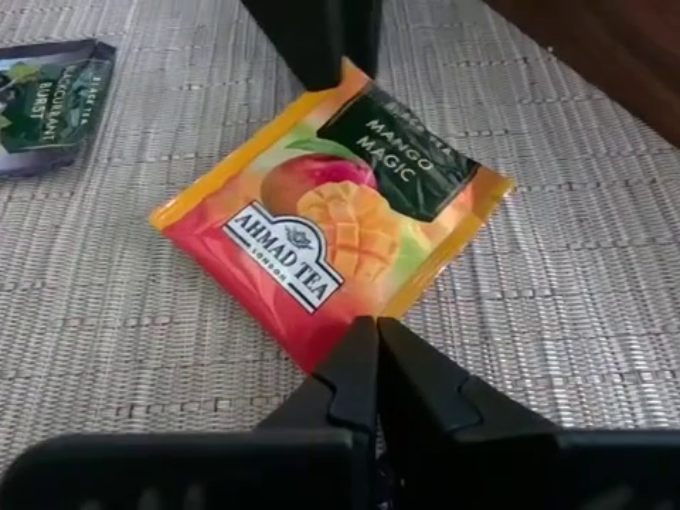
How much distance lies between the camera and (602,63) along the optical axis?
143mm

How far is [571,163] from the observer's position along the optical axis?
13.6 centimetres

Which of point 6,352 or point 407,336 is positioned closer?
point 407,336

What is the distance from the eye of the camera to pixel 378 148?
127mm

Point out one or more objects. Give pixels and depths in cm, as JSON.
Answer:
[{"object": "mango sachet", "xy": [333, 225], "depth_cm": 11.8}]

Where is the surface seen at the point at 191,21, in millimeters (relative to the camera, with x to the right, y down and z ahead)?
(-57, -89, 176)

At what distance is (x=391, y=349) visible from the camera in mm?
86

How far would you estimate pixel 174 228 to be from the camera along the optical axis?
0.117m

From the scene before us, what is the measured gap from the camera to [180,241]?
11.6cm

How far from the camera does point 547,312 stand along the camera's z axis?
11.4 cm

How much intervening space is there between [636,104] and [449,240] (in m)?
0.078

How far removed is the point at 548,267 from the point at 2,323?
0.143 m

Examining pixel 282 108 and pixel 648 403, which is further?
pixel 282 108

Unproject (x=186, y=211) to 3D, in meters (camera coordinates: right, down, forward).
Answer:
(-0.040, -0.011, 0.118)

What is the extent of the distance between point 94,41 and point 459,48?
136mm

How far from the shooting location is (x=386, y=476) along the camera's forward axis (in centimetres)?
9.5

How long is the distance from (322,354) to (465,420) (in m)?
0.051

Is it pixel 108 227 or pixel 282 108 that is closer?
pixel 108 227
